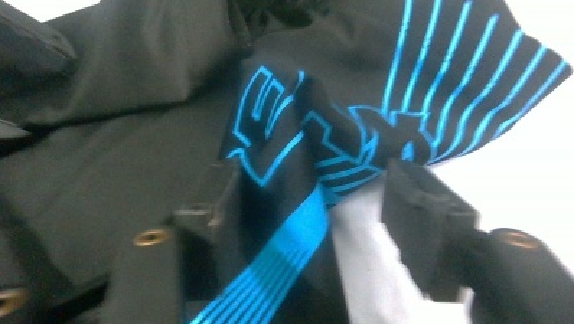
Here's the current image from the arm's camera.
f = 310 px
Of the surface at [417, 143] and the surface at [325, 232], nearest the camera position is the surface at [325, 232].
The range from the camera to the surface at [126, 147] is 0.138 m.
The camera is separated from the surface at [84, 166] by 0.132 m.
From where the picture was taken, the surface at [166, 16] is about 0.140 m away.
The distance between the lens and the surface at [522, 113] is 0.122 m.
